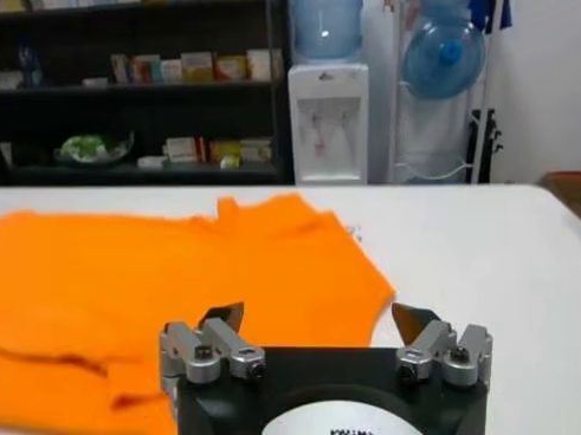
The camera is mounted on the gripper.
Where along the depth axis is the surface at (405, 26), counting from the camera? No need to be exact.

5 ft.

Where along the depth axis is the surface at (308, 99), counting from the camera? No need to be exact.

5 ft.

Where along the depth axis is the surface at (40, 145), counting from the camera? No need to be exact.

7 ft.

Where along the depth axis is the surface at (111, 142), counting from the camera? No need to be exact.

7 ft.

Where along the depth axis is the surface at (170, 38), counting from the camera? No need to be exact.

6 ft.

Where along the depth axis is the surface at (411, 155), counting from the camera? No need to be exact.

6 ft.

